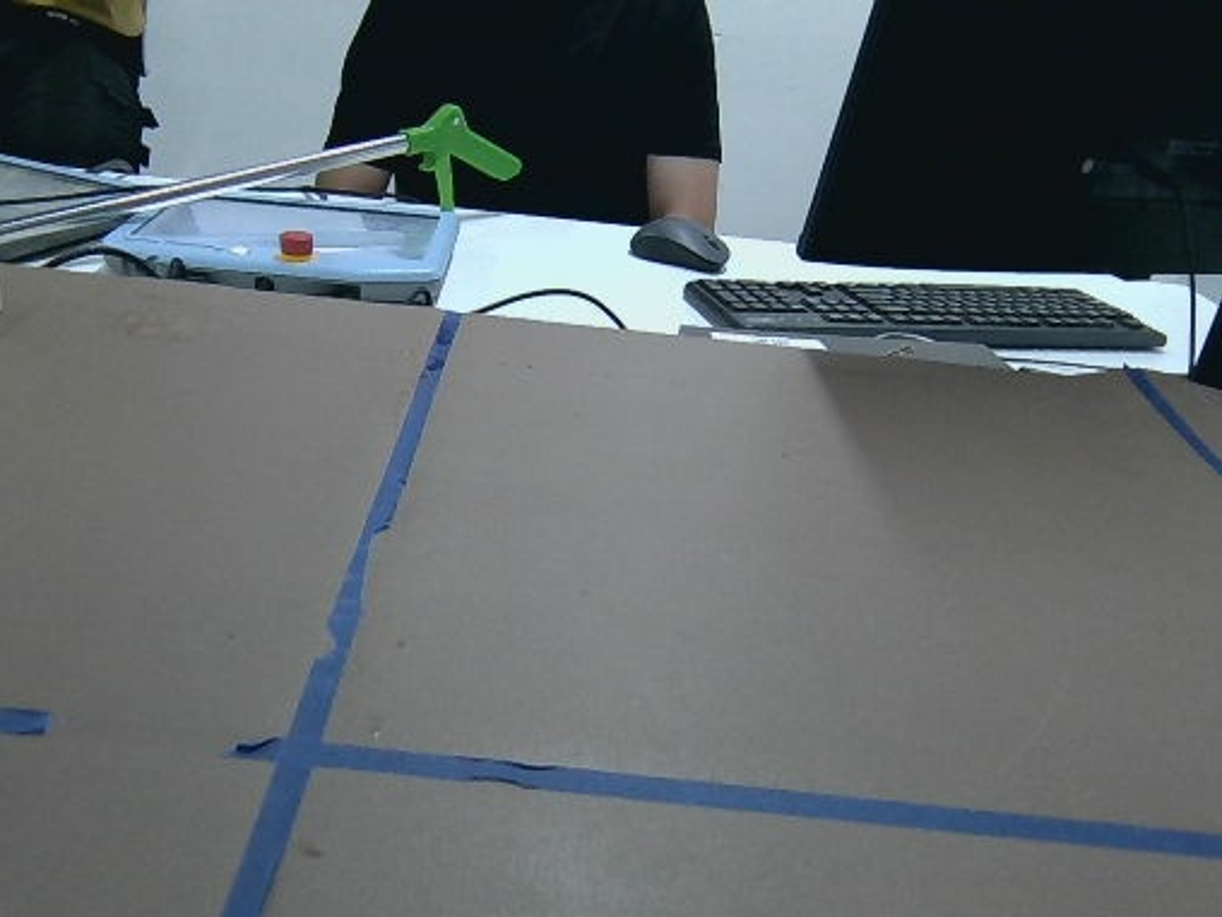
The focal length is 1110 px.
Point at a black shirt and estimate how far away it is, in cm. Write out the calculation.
Location: (600, 85)
Endpoints: (335, 111), (718, 111)
Size in the image = 718 - 335 = 383 px
Actual size ≈ 49.0 cm
Depth = focal length · actual size / size in the image = 1110 · 49.0 / 383 = 142.0 cm
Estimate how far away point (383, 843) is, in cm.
28.8
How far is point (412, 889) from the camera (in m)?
0.275
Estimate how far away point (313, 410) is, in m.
0.519
